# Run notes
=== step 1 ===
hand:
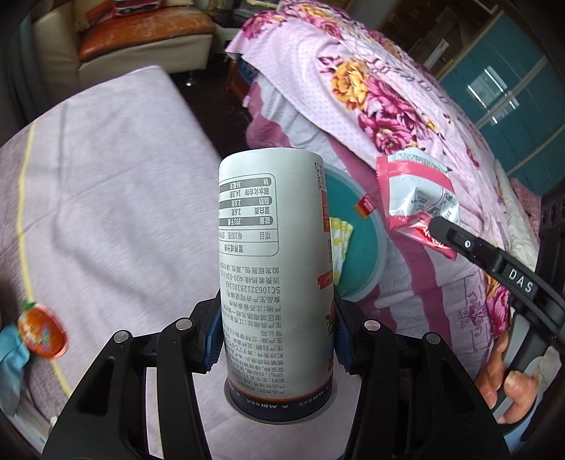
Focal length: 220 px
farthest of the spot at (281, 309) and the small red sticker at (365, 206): the small red sticker at (365, 206)
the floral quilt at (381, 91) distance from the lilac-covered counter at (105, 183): 46.9 centimetres
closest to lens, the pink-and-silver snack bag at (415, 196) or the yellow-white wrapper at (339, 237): the pink-and-silver snack bag
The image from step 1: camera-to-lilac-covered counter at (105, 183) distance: 16.8 centimetres
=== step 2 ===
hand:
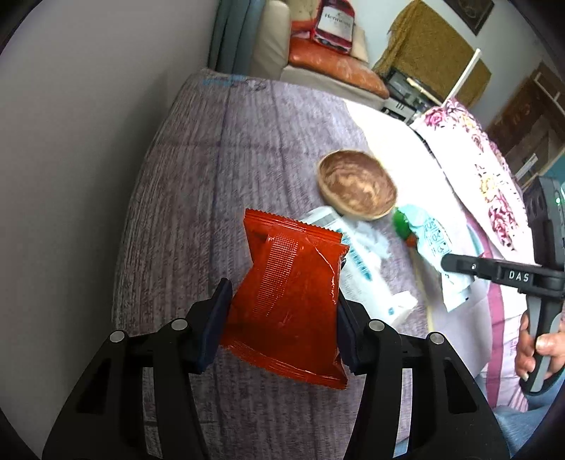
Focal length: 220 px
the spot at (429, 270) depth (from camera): 24.8 centimetres
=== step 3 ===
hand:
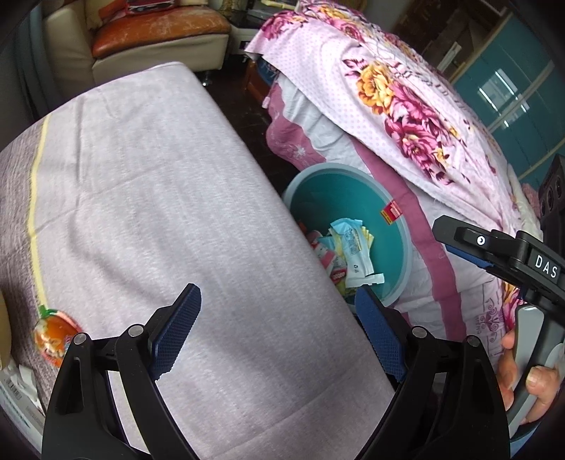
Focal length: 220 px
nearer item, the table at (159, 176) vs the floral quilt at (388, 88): the table
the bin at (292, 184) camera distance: 28.9 centimetres
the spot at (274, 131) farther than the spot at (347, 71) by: 25.4 centimetres
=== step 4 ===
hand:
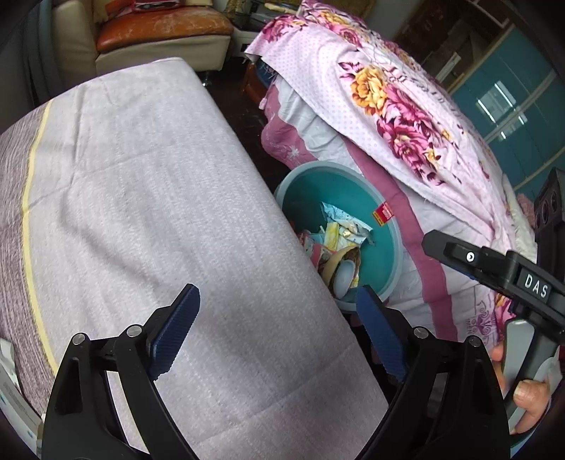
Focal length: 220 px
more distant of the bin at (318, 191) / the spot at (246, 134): the spot at (246, 134)
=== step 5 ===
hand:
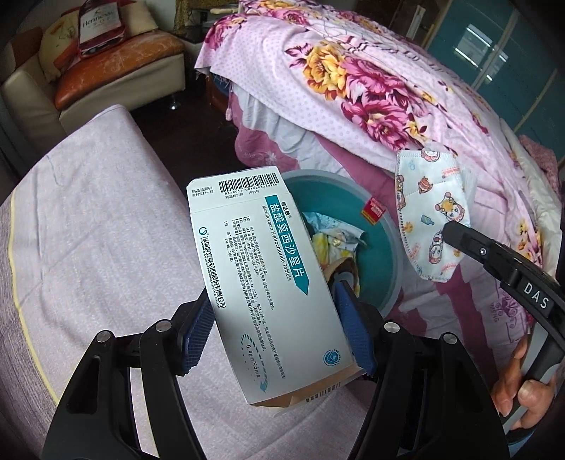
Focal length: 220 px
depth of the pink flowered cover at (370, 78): 26.6 centimetres
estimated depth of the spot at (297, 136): 44.9 centimetres
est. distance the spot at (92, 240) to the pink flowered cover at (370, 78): 43.8 centimetres
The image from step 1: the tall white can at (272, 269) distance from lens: 7.5 centimetres
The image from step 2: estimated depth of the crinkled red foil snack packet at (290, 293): 9.5 centimetres
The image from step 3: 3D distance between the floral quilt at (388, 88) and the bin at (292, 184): 29.5 centimetres
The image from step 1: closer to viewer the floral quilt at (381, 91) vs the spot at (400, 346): the spot at (400, 346)
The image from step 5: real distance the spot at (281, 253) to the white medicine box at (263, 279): 1.6 centimetres
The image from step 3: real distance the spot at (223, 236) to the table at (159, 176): 8.6 centimetres
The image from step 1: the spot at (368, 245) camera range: 37.0 centimetres
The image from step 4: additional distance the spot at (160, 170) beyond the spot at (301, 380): 3.2 centimetres
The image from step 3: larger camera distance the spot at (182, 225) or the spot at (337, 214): the spot at (337, 214)
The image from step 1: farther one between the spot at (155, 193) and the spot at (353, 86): the spot at (353, 86)
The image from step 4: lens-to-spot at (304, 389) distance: 14.3 centimetres
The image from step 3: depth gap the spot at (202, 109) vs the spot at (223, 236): 5.0 centimetres
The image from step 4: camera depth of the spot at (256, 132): 94.5 centimetres
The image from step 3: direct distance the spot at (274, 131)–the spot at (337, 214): 34.5 centimetres
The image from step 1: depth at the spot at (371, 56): 37.1 centimetres
